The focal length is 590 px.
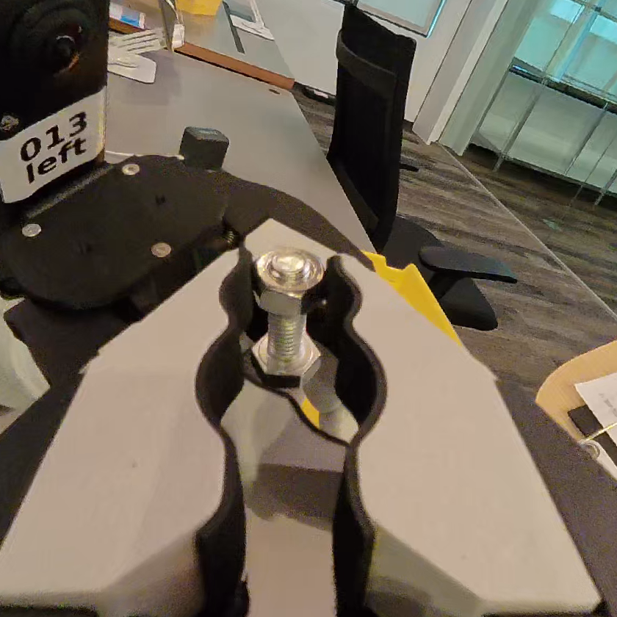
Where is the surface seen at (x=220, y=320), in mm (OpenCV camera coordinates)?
(-16, 2, 106)

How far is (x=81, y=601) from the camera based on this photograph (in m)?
0.062

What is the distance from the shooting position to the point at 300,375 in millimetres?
152

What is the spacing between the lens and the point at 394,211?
1.309m

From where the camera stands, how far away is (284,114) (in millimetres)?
1592

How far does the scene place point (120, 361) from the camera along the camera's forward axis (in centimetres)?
9.6

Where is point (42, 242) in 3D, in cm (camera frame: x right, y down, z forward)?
(-8.2, -2.0, 17.9)

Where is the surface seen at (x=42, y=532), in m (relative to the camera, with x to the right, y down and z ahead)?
(-0.032, 0.026, 0.068)

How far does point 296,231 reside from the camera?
190mm

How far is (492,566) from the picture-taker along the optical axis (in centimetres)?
6.7

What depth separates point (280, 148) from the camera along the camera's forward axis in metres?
1.340

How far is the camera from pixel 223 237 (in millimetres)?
192
